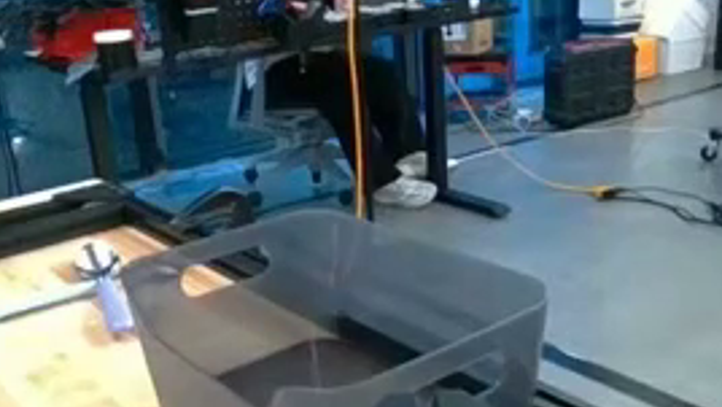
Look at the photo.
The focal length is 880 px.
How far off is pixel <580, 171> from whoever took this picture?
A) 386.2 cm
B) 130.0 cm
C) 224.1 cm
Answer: A)
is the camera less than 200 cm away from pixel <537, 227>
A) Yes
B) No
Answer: B)
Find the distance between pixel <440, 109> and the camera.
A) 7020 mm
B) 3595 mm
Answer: B)
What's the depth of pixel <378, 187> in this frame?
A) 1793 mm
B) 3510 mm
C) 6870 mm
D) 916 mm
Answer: B)
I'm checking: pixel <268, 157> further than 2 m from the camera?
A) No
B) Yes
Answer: B)
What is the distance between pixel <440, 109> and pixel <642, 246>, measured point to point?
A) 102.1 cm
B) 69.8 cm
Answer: A)
